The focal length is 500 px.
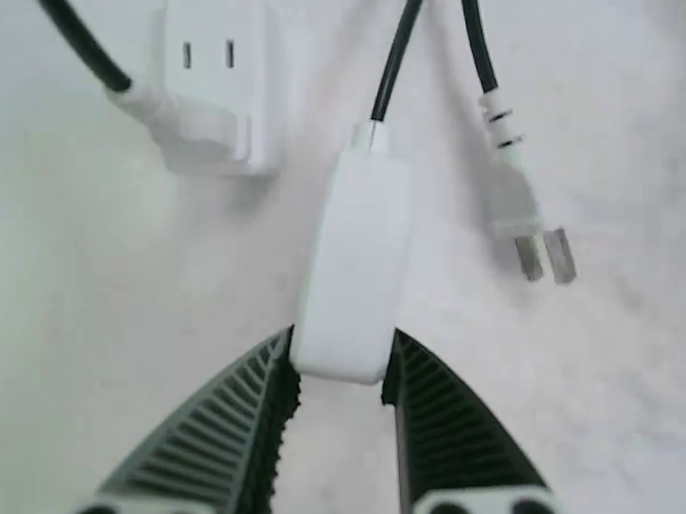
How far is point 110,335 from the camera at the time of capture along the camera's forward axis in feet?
0.563

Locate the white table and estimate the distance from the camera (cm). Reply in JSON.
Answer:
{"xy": [75, 321], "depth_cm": 17.3}

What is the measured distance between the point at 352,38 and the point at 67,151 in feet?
0.323

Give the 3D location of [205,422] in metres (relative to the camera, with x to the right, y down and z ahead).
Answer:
(-0.025, 0.031, 0.093)

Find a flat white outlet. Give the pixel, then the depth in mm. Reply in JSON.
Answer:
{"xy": [213, 72], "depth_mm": 128}

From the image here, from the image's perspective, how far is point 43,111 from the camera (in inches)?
6.35

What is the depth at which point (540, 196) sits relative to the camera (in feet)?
0.464

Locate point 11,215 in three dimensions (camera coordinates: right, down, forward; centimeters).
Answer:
(-11.2, -1.4, 17.0)

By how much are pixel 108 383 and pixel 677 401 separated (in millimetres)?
181

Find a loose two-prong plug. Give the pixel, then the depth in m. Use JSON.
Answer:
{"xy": [539, 248], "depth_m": 0.144}

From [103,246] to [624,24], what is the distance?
0.167 meters

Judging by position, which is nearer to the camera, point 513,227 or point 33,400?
point 513,227

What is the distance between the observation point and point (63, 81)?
15.9 centimetres

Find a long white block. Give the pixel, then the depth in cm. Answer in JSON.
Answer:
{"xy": [359, 246], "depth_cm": 10.9}

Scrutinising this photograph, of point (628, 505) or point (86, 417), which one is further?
point (86, 417)

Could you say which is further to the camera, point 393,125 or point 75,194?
point 75,194

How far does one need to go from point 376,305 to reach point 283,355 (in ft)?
0.082

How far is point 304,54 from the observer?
0.145m

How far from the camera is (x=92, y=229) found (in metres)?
0.166

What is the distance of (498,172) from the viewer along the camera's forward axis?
0.465ft

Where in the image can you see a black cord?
(399,51)

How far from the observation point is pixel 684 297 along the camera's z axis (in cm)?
14.0
